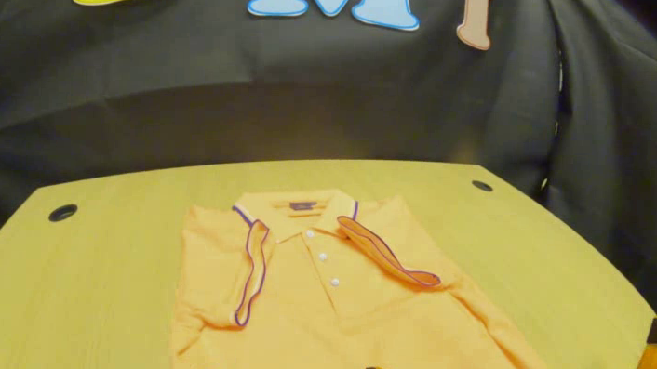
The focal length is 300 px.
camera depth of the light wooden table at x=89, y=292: 22.4 centimeters.
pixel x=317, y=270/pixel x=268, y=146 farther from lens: Pixel x=268, y=146.
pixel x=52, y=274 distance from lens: 23.3 centimeters.
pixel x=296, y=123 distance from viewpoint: 62.8 centimeters.
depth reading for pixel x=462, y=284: 29.8 centimeters.
